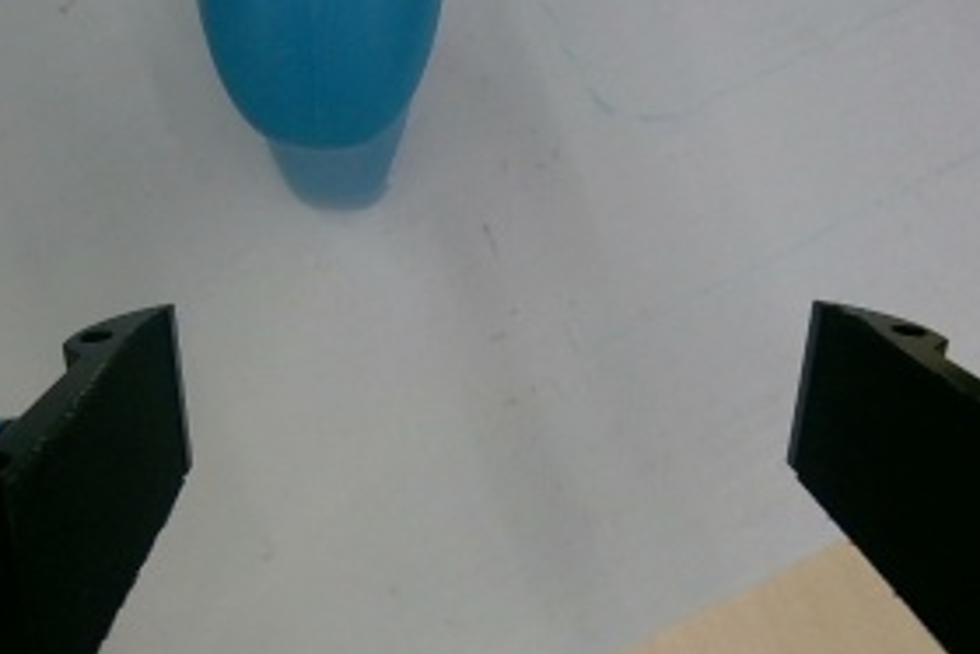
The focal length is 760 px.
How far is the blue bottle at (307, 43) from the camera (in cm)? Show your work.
Physical span ≈ 4.6 cm
Opposite edges: (208, 43), (432, 43)
Span in the image = 432 − 208 = 224 px
Distance from the camera = focal length × physical span ÷ span in the image = 760 × 4.6 ÷ 224 = 15.6 cm
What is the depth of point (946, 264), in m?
0.326
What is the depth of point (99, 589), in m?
0.077
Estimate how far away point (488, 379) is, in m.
0.315
